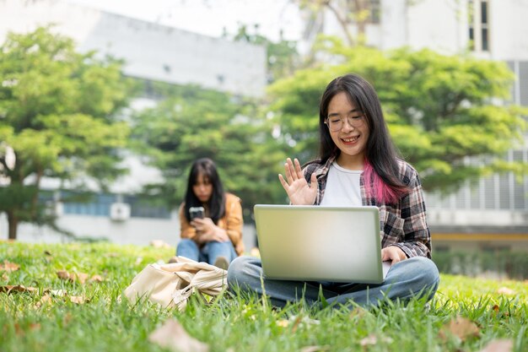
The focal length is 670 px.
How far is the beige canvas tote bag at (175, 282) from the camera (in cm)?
250.0
